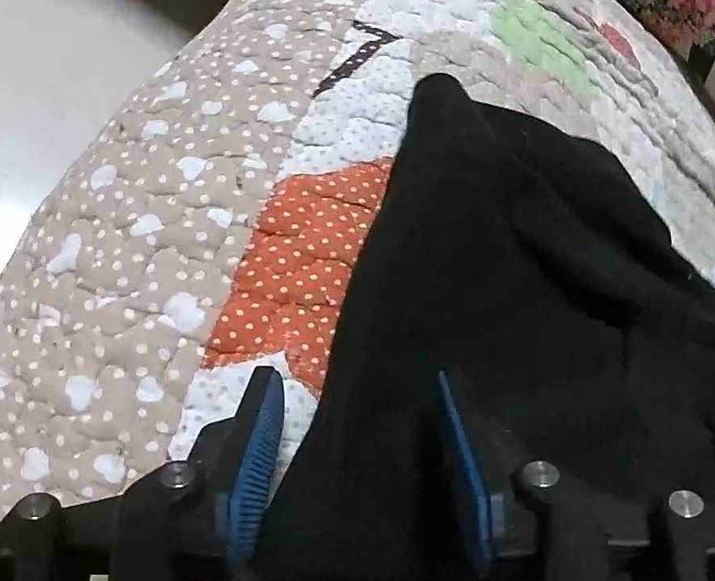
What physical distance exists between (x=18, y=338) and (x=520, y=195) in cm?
18.9

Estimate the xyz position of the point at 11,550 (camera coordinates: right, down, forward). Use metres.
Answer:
(-0.055, 0.043, 0.056)

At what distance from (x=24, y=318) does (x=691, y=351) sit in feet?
0.907

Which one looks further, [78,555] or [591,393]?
[591,393]

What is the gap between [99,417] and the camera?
0.130 metres

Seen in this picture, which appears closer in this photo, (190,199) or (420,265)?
(420,265)

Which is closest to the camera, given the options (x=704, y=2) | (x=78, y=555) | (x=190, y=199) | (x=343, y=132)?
(x=78, y=555)

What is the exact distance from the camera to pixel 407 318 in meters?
0.144

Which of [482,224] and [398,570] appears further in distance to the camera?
[482,224]

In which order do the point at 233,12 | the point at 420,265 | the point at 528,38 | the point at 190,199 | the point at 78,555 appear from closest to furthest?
the point at 78,555 → the point at 420,265 → the point at 190,199 → the point at 233,12 → the point at 528,38

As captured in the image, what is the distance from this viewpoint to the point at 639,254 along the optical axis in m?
0.208

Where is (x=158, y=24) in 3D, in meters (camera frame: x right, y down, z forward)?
(-0.271, -0.354, 0.556)

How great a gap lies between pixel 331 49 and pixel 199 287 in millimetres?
130

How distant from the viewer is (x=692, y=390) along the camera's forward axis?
0.605 ft

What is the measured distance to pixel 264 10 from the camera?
0.230 m

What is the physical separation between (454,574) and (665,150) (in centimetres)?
35.2

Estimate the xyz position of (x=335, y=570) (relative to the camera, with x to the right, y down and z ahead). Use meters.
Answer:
(-0.006, 0.071, 0.110)

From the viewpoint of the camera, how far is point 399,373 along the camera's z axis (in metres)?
0.138

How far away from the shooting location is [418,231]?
14.8 cm

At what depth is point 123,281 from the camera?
0.151 m

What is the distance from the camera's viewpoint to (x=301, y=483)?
12.0cm

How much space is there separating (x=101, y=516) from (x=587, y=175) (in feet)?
0.729

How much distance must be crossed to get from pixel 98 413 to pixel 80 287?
4.6cm
